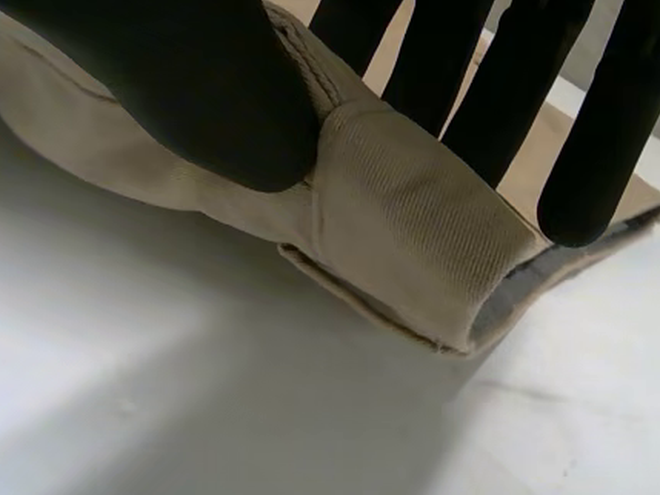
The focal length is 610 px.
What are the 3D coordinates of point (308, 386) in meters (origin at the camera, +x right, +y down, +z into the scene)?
(-0.006, 0.043, 0.192)

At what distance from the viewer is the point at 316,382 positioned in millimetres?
194

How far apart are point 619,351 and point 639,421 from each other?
0.040 metres

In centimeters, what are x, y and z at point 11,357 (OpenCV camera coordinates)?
(-8.2, 2.8, 16.6)

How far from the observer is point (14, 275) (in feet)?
0.609

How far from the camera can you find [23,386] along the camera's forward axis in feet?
0.528

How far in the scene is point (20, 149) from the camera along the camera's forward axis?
224mm

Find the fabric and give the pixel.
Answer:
(408, 232)

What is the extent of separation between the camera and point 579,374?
0.245 m

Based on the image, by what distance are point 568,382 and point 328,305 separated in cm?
10.4

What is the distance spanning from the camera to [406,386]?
20.7 centimetres

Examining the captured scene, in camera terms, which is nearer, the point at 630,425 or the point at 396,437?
the point at 396,437

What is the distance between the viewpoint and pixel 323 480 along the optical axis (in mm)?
169

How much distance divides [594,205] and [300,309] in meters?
0.119

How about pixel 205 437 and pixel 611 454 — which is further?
pixel 611 454

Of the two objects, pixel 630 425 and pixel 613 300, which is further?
pixel 613 300

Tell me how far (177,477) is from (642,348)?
222 mm

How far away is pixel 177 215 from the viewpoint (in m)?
0.227
